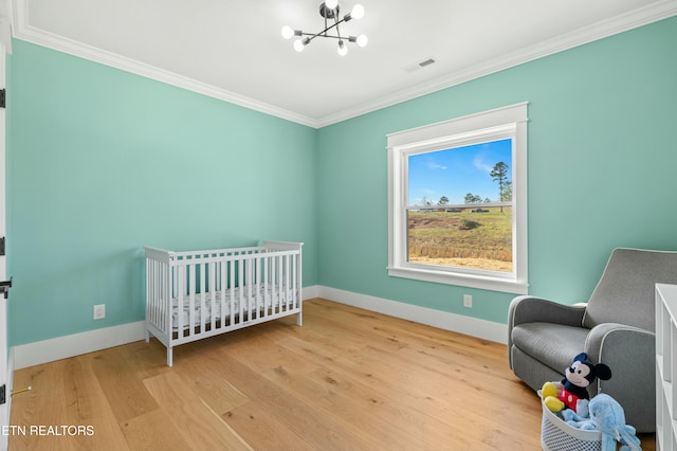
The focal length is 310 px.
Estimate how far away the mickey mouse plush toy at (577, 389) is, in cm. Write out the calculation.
Opposite edges: (586, 354), (551, 411)
Real size ≈ 30.4 cm
Apparent size = √((586 − 551)² + (411 − 354)²) = 67 px
Distance from the camera = focal length × real size / apparent size = 310 × 30.4 / 67 = 140.7 cm
